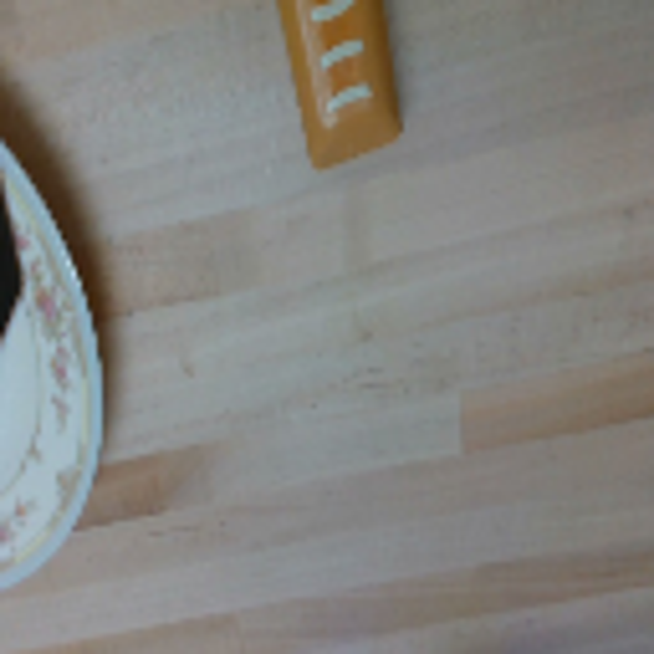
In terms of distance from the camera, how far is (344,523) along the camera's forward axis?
15.72 inches

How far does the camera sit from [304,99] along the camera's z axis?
0.978ft

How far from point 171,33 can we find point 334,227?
0.11 metres

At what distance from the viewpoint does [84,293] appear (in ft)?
1.10

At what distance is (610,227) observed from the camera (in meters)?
0.34

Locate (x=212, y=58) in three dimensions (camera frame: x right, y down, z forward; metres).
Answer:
(-0.056, -0.096, 0.306)

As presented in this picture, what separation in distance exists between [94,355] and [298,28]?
0.17 meters

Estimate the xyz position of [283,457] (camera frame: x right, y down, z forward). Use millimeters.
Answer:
(-27, 60, 384)

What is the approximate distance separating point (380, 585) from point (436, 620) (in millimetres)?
44

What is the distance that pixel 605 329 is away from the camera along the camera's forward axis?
35.9cm

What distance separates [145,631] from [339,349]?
204mm

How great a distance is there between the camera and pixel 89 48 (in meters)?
0.30

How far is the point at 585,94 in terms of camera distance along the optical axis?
320mm

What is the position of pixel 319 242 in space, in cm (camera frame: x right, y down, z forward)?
(-0.5, -3.4, 34.2)

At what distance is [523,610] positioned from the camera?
16.55 inches

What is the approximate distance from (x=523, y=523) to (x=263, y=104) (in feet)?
0.81

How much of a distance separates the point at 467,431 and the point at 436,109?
0.14m

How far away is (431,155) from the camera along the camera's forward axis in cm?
32.8
